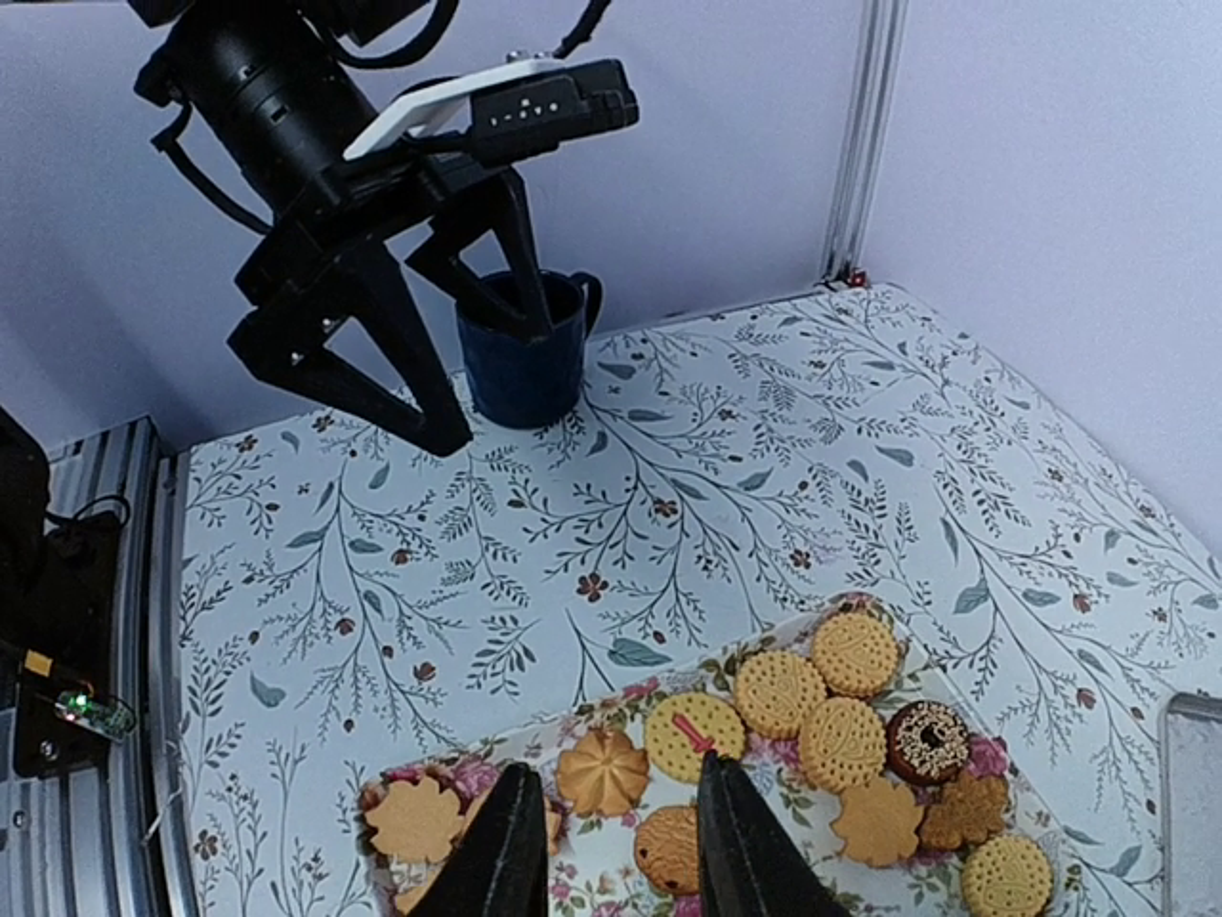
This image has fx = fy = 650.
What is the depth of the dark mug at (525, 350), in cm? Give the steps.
Actual span ≈ 8.1 cm
Edges: (463, 350), (583, 350)
Apparent span = 583 − 463 = 120 px
Depth = focal length × actual span / apparent span = 650 × 8.1 / 120 = 43.9 cm
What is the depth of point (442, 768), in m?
0.267
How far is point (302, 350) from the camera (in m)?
0.198
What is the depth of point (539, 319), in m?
0.296
